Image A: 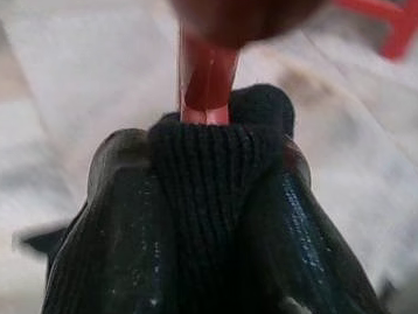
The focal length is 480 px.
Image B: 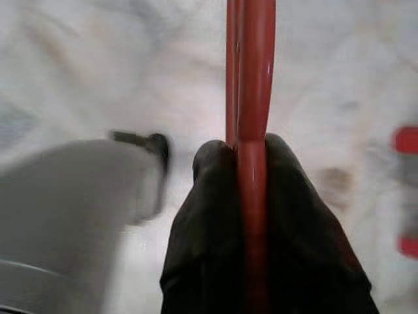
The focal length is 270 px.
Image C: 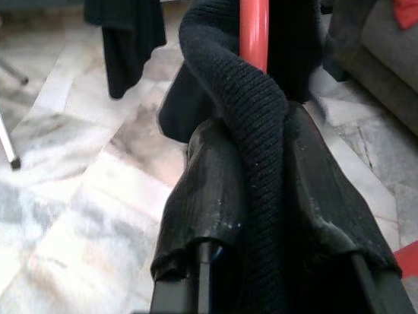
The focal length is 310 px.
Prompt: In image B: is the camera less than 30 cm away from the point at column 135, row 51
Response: No

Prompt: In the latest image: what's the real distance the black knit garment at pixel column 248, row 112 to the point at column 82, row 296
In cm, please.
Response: 80 cm

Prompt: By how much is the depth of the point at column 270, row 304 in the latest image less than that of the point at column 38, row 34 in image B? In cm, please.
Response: 51 cm

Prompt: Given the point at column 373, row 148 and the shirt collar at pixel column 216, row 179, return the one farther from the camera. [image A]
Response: The point at column 373, row 148

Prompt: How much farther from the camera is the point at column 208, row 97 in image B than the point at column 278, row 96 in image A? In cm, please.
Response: 52 cm

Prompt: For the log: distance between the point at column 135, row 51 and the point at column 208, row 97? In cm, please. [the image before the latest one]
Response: 20 cm

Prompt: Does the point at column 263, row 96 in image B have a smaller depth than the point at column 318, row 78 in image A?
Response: Yes

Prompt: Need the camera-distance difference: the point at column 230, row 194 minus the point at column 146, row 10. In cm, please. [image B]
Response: -52 cm

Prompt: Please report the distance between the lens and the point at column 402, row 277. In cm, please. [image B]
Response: 84 cm

